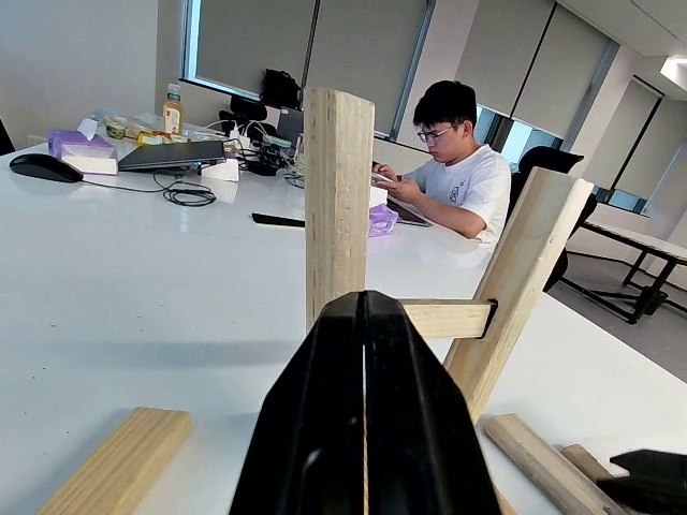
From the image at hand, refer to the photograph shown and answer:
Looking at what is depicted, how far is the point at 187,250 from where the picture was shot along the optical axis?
0.47 metres

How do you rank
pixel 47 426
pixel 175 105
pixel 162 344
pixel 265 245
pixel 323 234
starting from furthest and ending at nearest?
pixel 175 105 → pixel 265 245 → pixel 162 344 → pixel 47 426 → pixel 323 234

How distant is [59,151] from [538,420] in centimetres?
88.5

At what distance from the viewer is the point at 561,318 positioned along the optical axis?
2.051 feet

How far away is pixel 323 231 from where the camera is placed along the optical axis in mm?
139

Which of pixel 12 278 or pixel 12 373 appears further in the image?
pixel 12 278

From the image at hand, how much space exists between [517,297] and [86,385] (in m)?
0.31

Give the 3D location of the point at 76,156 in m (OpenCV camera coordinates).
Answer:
(-0.531, -0.235, 0.621)

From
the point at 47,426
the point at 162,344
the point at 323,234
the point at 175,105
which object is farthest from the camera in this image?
the point at 175,105

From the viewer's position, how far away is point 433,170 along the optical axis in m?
1.32

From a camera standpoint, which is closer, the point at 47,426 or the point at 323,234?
the point at 323,234

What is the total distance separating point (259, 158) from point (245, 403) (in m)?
1.19

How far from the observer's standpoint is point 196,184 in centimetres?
78.7

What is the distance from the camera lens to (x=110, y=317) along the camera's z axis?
30.6cm

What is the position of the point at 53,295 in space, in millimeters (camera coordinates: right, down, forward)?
(-289, 16, 311)

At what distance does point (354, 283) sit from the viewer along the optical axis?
148mm

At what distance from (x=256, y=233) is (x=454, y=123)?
0.87 metres

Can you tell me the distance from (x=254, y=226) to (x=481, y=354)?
1.721 ft

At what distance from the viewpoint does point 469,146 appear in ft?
3.91

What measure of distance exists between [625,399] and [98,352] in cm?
58.4

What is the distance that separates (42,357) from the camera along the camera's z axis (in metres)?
0.25

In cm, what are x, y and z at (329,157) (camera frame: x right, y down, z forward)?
(-1.0, -4.8, 12.8)

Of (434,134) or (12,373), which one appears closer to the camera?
(12,373)
